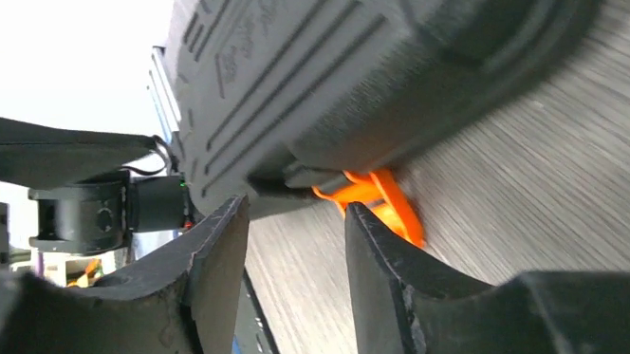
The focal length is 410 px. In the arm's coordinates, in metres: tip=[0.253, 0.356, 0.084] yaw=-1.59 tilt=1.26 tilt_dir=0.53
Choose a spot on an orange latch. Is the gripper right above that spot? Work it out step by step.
Orange latch: pixel (375, 190)
Spot straight below the gripper: (426, 204)
Offset right in the picture: about -0.016 m
Offset up in the picture: about 0.007 m
Picture right, in the arm's axes = (cos(yaw), sin(yaw)) = (cos(-1.59), sin(-1.59)) = (-0.019, -1.000)
Picture up, in the arm's axes = (-sin(yaw), cos(yaw)) = (1.000, -0.019)
Move = offset right * picture right + offset up * picture up = -0.016 * (-0.019, -1.000) + 0.007 * (1.000, -0.019) = (0.007, 0.016) m
New position = tip + move = (0.253, 0.356) + (0.007, 0.016) = (0.260, 0.372) m
Distance to move = sqrt(0.007^2 + 0.016^2) = 0.017 m
Lined up (within 0.02 m)? 0.017 < 0.02, so yes
